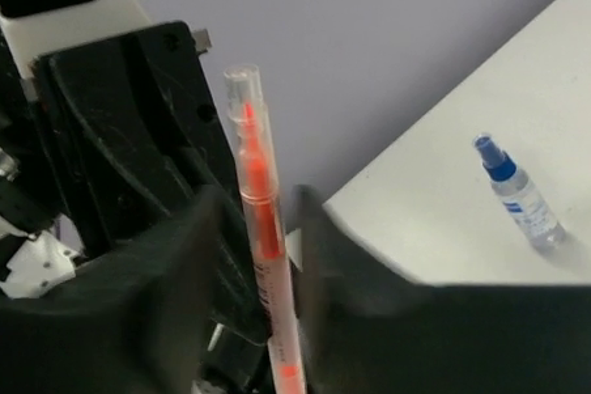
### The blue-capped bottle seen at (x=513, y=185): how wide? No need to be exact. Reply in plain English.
The blue-capped bottle seen at (x=513, y=185): about 1 inch.

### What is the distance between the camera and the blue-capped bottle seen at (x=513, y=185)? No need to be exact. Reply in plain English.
It's roughly 17 inches from the lens.

